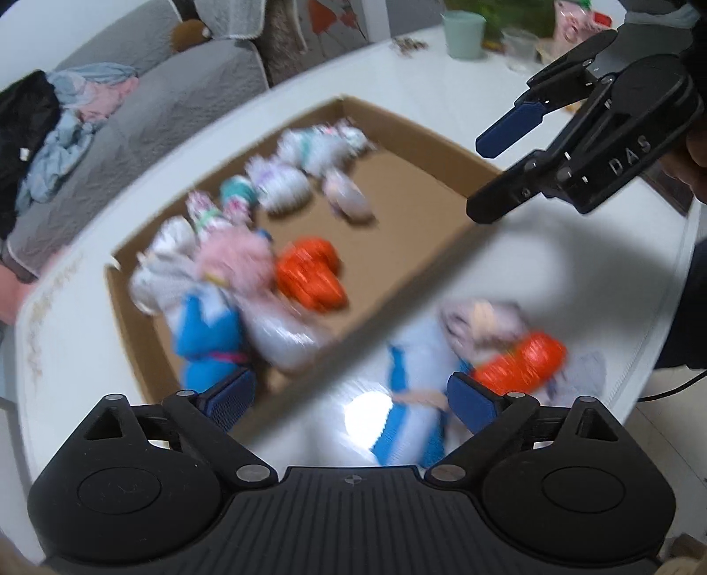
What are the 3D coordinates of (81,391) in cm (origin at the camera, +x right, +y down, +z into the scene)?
(-29.9, 9.7, 26.0)

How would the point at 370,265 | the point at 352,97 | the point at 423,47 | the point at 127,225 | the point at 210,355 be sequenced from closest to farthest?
the point at 210,355 → the point at 370,265 → the point at 352,97 → the point at 127,225 → the point at 423,47

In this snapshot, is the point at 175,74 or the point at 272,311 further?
the point at 175,74

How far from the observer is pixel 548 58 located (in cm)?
30.7

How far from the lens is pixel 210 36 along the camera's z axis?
93.3 cm

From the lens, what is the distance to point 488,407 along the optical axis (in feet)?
0.337

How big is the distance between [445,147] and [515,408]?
0.792 feet

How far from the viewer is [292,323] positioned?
21.3cm

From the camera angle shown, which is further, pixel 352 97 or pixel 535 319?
pixel 352 97

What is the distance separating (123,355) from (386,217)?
293 millimetres

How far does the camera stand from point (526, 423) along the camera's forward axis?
7.6cm

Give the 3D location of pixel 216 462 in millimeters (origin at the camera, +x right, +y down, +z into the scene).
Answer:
(-30, 35, 63)

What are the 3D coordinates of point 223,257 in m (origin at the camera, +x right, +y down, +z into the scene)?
(-0.097, -0.033, 0.229)

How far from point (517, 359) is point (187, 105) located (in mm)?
1152

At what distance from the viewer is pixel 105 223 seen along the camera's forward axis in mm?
381

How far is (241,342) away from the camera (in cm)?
20.0

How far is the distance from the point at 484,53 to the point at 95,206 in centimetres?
117.5

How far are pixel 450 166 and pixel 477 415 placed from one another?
23.3 centimetres

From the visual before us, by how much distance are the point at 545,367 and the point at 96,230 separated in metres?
0.570

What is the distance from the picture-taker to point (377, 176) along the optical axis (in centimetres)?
31.1

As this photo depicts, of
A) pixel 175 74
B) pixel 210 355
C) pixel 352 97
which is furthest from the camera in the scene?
pixel 175 74

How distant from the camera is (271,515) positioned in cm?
4.6

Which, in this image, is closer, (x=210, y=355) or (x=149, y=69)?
(x=210, y=355)
